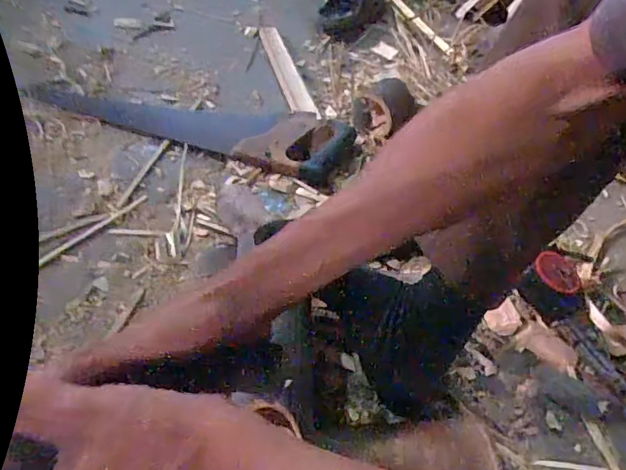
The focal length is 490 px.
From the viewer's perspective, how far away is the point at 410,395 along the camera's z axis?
19.24 inches

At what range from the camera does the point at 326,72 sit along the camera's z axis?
0.916 meters

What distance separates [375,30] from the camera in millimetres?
1025

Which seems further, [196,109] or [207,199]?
[196,109]

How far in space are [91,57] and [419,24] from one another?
657 mm

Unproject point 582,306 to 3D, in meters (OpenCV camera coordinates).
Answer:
(0.310, 0.082, 0.568)

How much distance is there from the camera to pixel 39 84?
766 millimetres

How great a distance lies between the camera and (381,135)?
754 millimetres

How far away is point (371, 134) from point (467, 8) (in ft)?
2.004

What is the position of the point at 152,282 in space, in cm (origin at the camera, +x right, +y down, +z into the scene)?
(-18.2, 5.4, 55.9)

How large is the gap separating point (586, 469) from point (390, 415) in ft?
0.625

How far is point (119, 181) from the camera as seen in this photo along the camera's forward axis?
65.2cm

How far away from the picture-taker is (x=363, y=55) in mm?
978

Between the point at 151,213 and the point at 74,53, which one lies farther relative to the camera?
the point at 74,53

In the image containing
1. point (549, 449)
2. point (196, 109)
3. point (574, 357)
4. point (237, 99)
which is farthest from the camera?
point (237, 99)

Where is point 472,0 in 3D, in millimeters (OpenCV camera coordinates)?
(372, -544, 1148)

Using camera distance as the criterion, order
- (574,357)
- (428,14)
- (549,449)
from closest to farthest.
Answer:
1. (549,449)
2. (574,357)
3. (428,14)

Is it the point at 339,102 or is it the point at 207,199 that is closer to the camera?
the point at 207,199

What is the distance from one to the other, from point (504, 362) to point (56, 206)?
1.850 ft

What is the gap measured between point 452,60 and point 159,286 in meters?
0.730

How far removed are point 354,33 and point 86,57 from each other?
1.705ft

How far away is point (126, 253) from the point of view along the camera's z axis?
584 mm

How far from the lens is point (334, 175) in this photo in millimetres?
688
